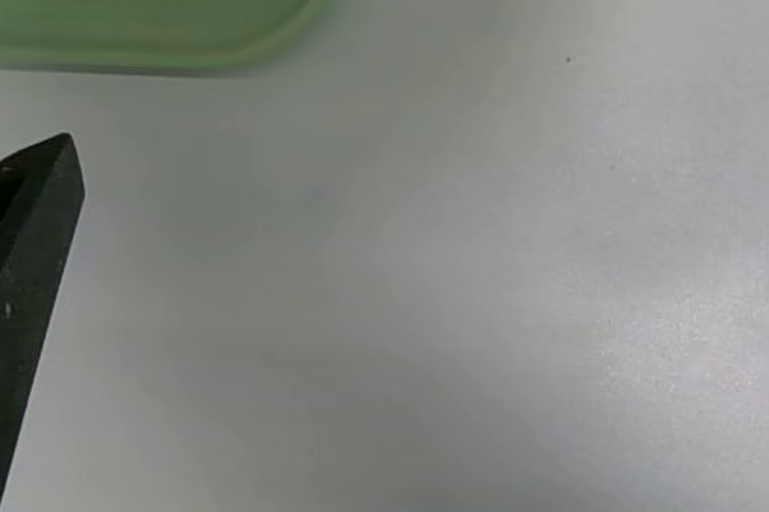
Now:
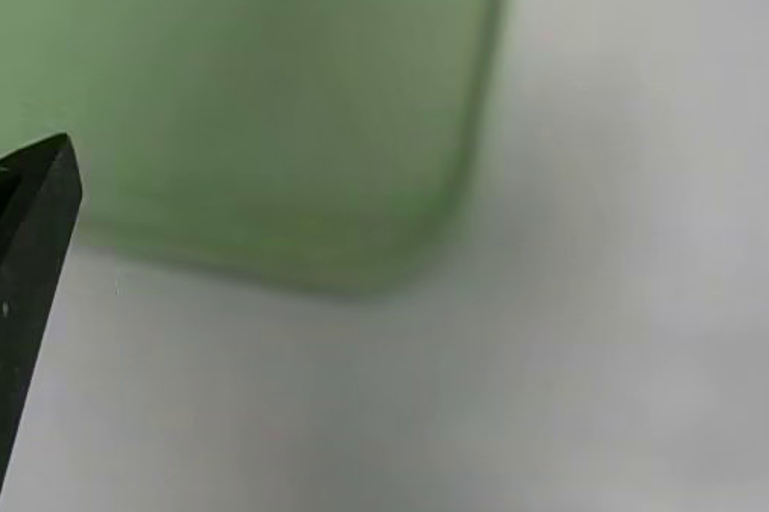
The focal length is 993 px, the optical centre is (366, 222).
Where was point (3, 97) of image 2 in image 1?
out of view
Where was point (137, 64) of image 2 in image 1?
out of view
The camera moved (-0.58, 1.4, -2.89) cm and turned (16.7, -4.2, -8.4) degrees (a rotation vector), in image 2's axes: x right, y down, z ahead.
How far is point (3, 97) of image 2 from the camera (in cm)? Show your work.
Same point in image 1: out of view, so can't triangulate
Estimated depth: about 29.2 cm
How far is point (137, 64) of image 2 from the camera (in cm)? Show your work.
Same point in image 1: out of view, so can't triangulate
Estimated depth: about 28.9 cm
